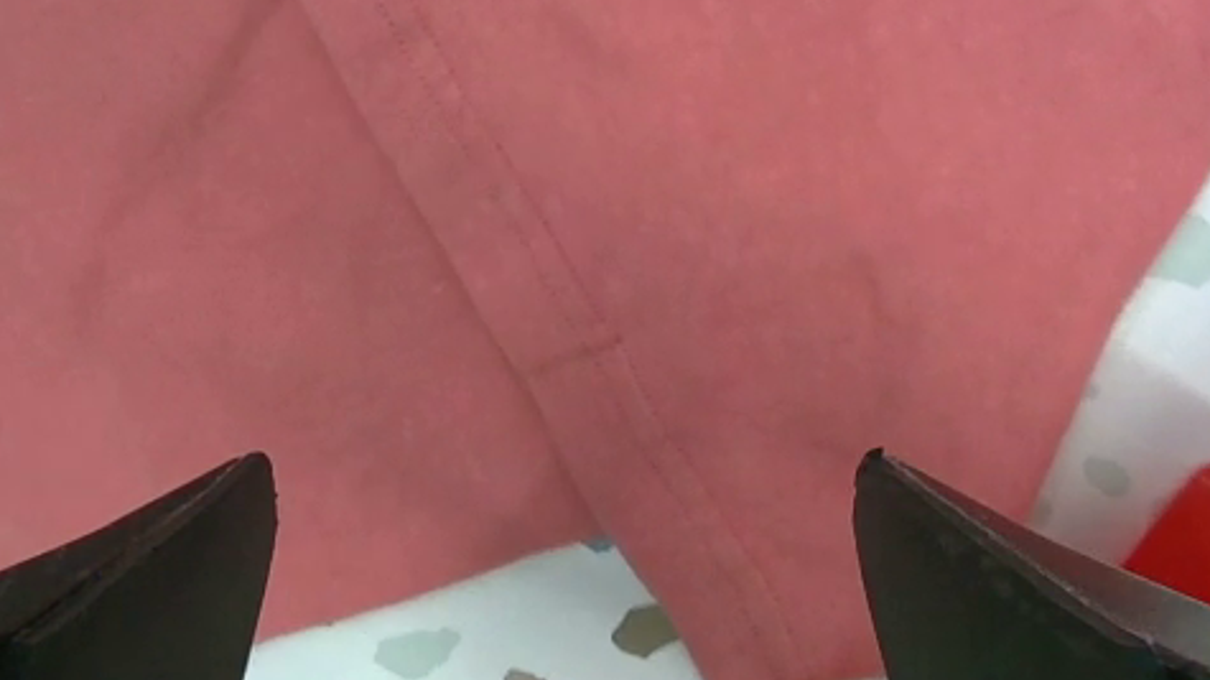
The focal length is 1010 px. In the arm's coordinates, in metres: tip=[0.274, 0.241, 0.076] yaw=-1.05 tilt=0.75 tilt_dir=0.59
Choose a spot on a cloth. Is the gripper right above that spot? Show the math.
Cloth: at (729, 118)
Going straight down, the gripper lands at: (585, 405)
Error right in the image ~ 0.029 m
Error up in the image ~ 0.059 m
Image right, in the arm's axes = (cos(yaw), sin(yaw)) = (cos(-1.05), sin(-1.05)) = (0.498, -0.867)
Image up, in the arm's axes = (-sin(yaw), cos(yaw)) = (0.867, 0.498)
Move = error right * image right + error up * image up = 0.029 * (0.498, -0.867) + 0.059 * (0.867, 0.498) = (0.066, 0.004) m
Target = tip + move = (0.274, 0.241) + (0.066, 0.004) = (0.340, 0.245) m
Length of the move = sqrt(0.066**2 + 0.004**2) = 0.066 m
Lined up (within 0.02 m)? 0.066 >= 0.02, so no
